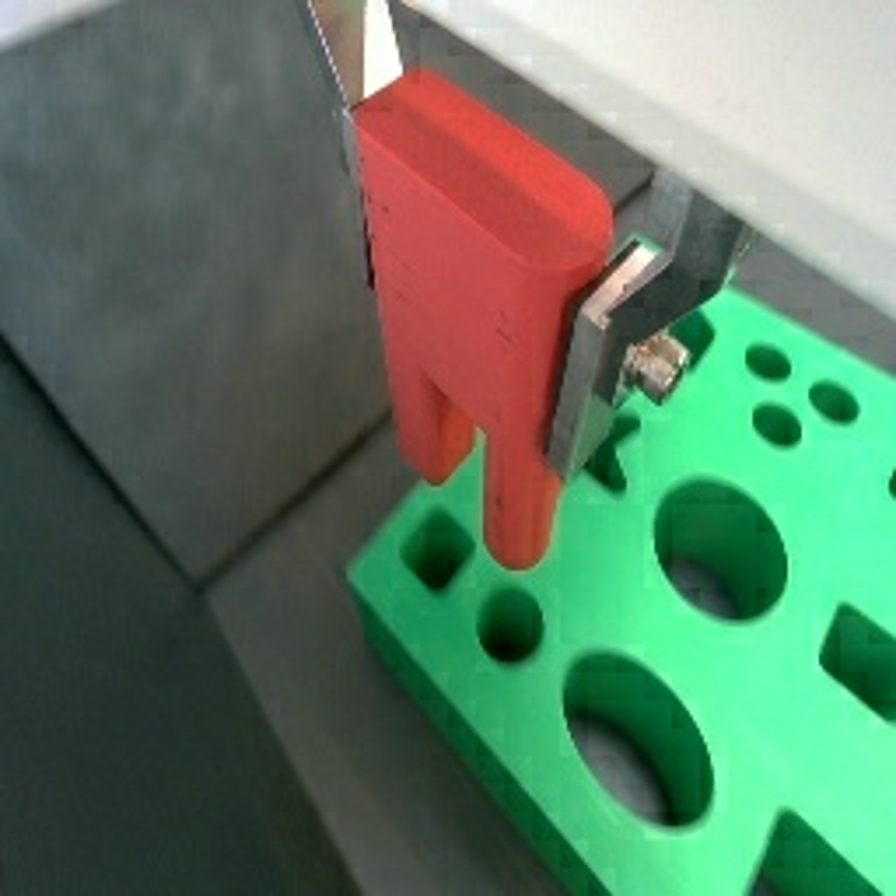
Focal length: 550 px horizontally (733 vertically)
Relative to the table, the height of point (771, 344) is 49mm.
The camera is 251mm above the table.
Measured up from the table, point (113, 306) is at 91mm.
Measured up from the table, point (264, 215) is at 89mm.
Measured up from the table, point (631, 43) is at 222mm.
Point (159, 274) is 91mm above the table.
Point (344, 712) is 0mm above the table.
